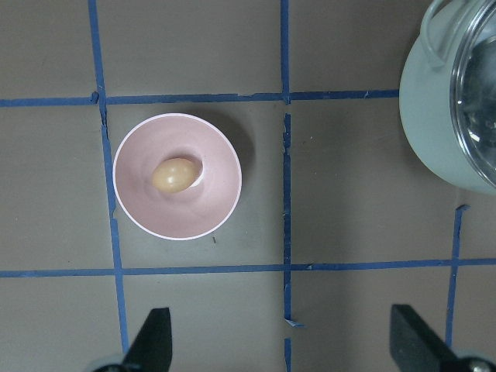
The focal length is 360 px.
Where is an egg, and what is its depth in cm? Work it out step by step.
Pixel: (174, 174)
Opposite edges: (152, 175), (198, 175)
Apparent size = 198 - 152 = 46 px
Physical size ≈ 5.7 cm
Depth = focal length · physical size / apparent size = 360 · 5.7 / 46 = 44.6 cm
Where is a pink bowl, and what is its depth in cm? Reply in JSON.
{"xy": [190, 213], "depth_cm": 46.6}
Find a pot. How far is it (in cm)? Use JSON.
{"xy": [448, 77], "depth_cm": 34.8}
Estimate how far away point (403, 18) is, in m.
0.448
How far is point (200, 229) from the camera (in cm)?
44.1
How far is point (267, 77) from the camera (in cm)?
45.9
